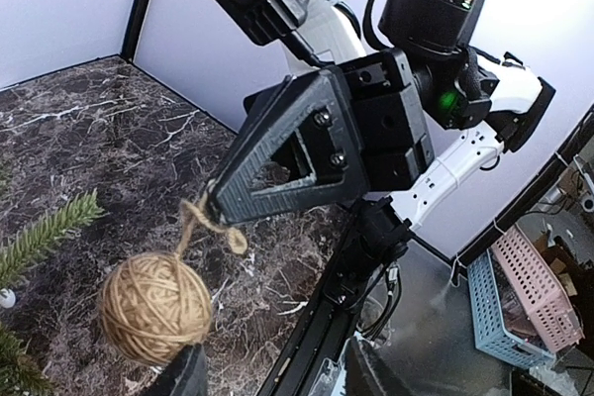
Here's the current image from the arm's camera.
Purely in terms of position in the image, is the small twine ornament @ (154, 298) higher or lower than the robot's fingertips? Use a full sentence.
In the image, the small twine ornament @ (154, 298) appears higher than the robot's fingertips.
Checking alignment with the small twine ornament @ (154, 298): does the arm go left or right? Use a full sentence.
Horizontally, the small twine ornament @ (154, 298) is offset from the gripper to the left.
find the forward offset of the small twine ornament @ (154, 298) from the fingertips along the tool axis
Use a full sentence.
Projected onto the approach axis, the distance from the fingertips to the small twine ornament @ (154, 298) comes to 3.2 centimetres.
